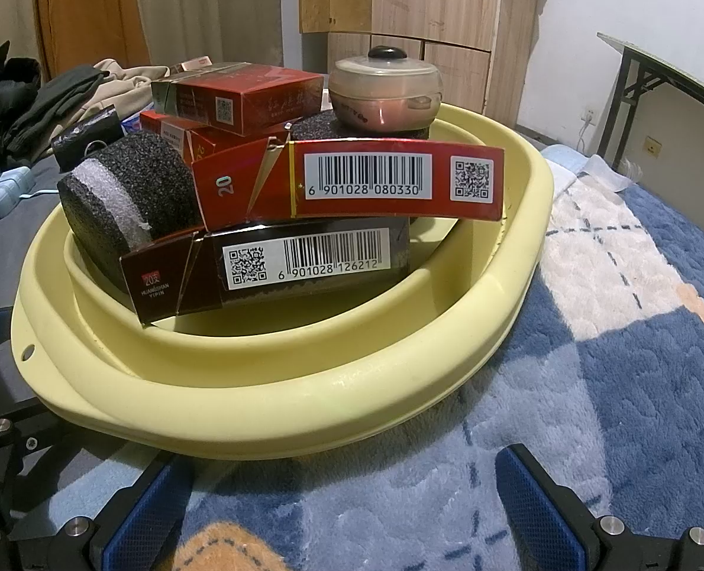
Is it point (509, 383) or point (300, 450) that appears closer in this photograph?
point (300, 450)

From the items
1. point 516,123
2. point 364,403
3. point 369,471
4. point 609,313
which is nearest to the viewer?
point 364,403

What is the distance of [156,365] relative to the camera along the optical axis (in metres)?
0.113

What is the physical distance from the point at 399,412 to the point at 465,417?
0.043 metres

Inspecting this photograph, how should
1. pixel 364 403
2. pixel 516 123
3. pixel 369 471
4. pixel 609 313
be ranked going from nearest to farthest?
pixel 364 403 < pixel 369 471 < pixel 609 313 < pixel 516 123

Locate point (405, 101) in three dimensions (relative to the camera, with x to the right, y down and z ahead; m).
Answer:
(0.024, -0.082, 0.146)

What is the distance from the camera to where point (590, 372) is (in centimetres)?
12.9

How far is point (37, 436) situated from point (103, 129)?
37.8 cm

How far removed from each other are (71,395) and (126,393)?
24 millimetres

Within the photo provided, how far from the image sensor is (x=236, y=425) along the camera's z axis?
78 millimetres

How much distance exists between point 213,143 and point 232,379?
0.424ft

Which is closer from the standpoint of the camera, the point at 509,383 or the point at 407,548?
the point at 407,548

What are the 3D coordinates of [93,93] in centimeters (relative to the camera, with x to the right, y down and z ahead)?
(-36.0, -30.0, 37.7)

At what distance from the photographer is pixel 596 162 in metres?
0.258

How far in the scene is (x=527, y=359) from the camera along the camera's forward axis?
13.4 cm

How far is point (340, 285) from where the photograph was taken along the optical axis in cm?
12.6

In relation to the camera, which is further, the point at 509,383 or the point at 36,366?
the point at 509,383

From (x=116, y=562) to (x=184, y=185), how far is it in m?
0.140

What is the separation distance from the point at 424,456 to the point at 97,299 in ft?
0.463

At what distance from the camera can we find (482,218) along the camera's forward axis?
12.1 centimetres

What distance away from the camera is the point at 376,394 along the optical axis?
0.084 m

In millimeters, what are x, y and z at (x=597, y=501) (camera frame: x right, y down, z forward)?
(91, 73, 93)

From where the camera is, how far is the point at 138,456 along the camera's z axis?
107mm
